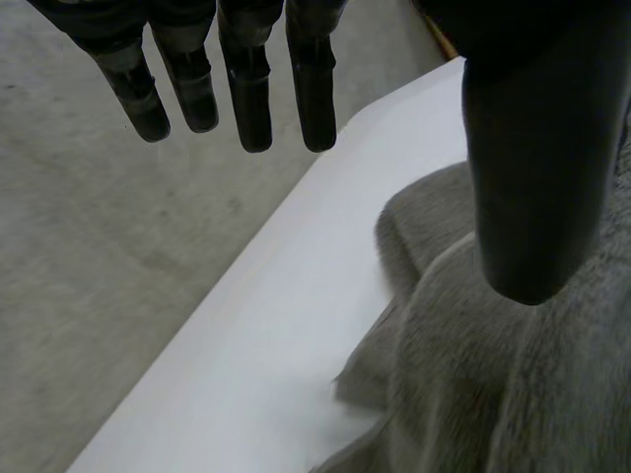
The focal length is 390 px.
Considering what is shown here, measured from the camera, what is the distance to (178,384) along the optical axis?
0.507 metres

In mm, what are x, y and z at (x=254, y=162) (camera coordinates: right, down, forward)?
(-126, -159, 792)

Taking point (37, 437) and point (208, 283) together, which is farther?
point (208, 283)

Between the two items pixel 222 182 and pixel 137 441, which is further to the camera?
pixel 222 182

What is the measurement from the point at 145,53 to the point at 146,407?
0.584 meters

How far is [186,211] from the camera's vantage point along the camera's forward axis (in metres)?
0.691

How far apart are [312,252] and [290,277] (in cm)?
4.5

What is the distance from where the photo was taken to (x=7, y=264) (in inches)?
20.58

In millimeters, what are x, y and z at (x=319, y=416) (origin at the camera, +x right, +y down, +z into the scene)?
(3, 139, 304)

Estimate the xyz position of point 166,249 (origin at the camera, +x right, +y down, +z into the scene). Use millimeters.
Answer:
(-256, 17, 659)

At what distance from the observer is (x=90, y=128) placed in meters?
0.608

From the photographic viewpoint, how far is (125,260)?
61.6cm

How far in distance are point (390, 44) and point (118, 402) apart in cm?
113.2

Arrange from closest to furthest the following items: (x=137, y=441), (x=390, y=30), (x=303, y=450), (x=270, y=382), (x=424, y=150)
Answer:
(x=303, y=450) < (x=270, y=382) < (x=137, y=441) < (x=424, y=150) < (x=390, y=30)

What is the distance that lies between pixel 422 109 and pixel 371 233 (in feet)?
1.121

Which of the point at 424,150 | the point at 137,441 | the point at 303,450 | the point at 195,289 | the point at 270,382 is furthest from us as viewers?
the point at 195,289

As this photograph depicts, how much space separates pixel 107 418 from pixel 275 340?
13.29 inches

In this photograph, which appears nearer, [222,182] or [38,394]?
[38,394]

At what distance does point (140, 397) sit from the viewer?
556 millimetres

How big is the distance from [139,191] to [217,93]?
0.256 m

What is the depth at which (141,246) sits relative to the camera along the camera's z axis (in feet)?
2.080

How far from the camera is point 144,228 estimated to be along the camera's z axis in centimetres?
64.1

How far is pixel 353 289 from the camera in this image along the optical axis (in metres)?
0.406
